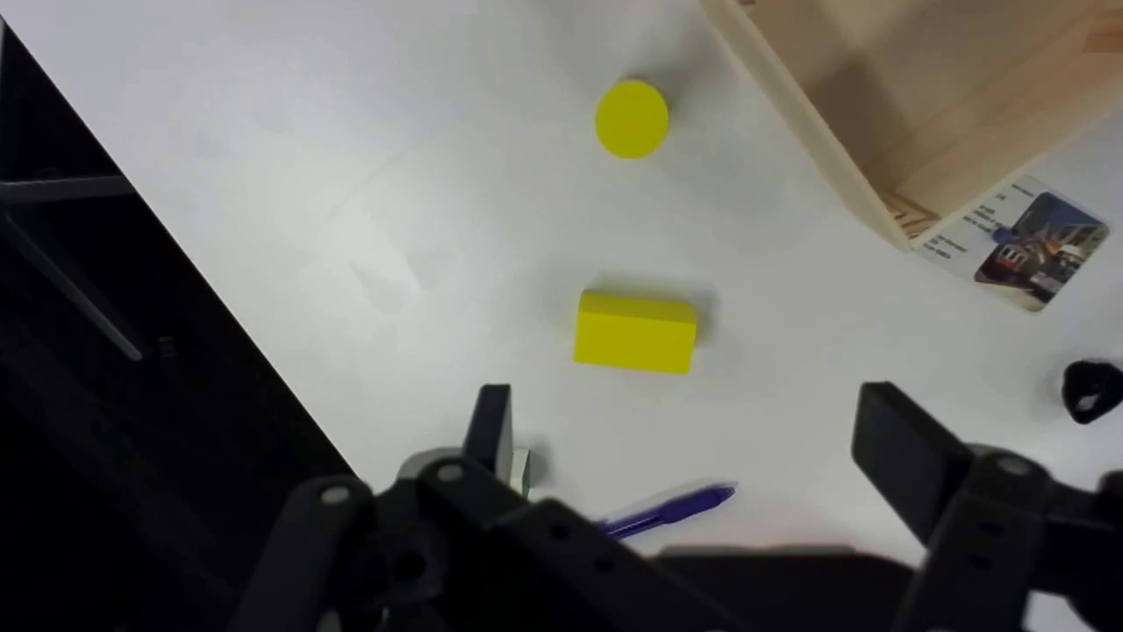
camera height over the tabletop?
around 12.7 inches

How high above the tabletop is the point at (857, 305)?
around 0.0 inches

